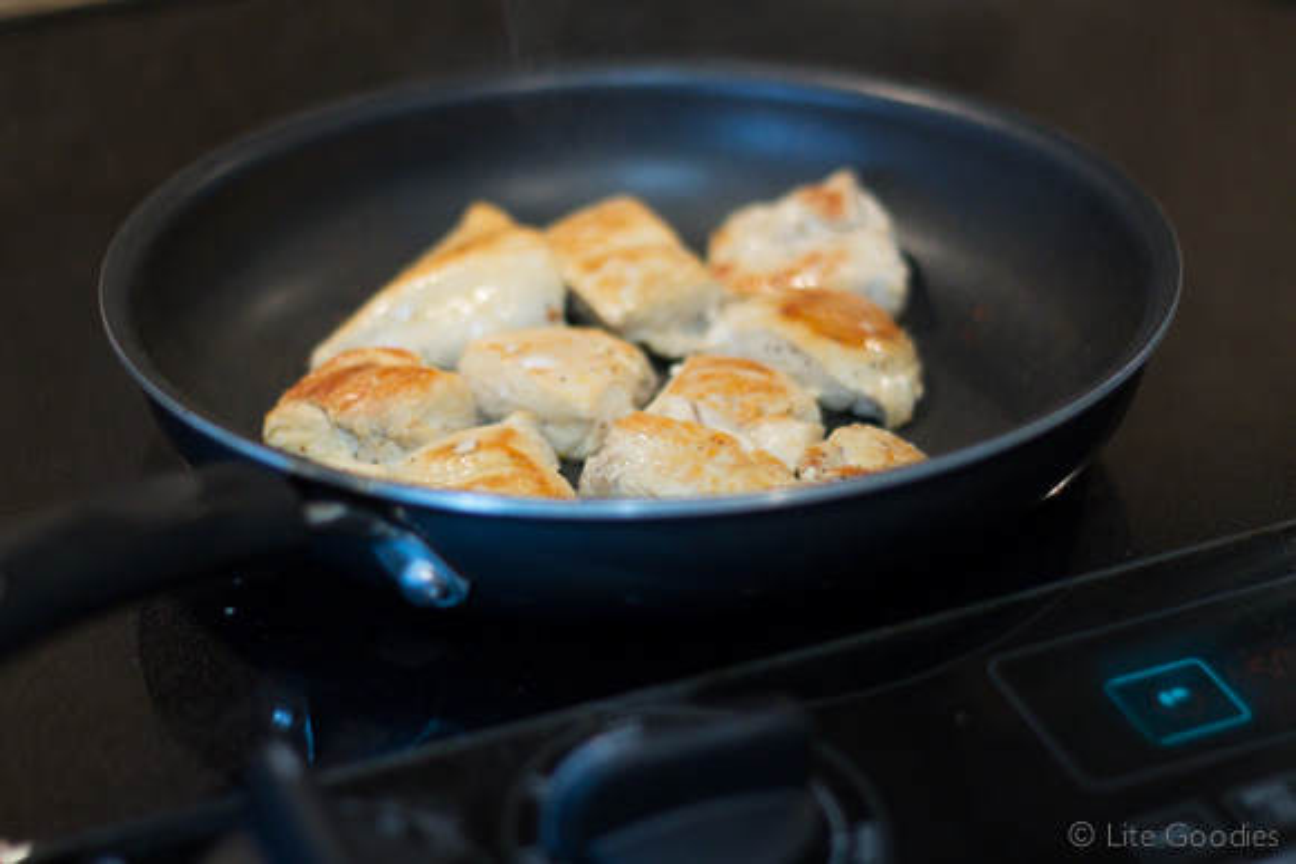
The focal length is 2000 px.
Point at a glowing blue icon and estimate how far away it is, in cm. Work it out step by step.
Location: (1178, 702)
Edges: (1107, 693), (1250, 711)
Apparent span = √((1250 − 1107)² + (711 − 693)²) = 144 px
True span ≈ 2.8 cm
Distance = focal length × true span ÷ apparent span = 2000 × 2.8 ÷ 144 = 38.9 cm
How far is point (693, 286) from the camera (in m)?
0.548
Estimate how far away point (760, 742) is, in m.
0.355
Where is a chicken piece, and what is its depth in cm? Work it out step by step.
Location: (459, 293)
Edges: (311, 356), (553, 253)
Apparent span = √((553 − 311)² + (356 − 253)²) = 263 px
True span ≈ 7.1 cm
Distance = focal length × true span ÷ apparent span = 2000 × 7.1 ÷ 263 = 54.0 cm
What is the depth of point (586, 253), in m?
0.561
